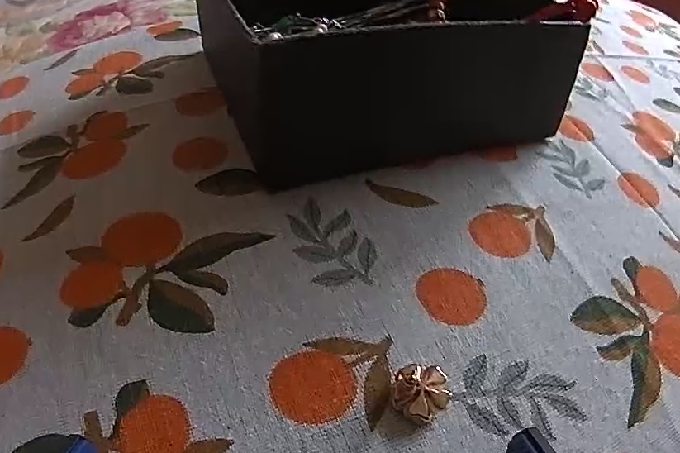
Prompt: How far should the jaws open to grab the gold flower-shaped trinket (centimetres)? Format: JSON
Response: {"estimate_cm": 1.6}

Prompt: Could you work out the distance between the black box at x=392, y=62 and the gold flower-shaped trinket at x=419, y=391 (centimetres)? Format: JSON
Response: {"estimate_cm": 9.5}

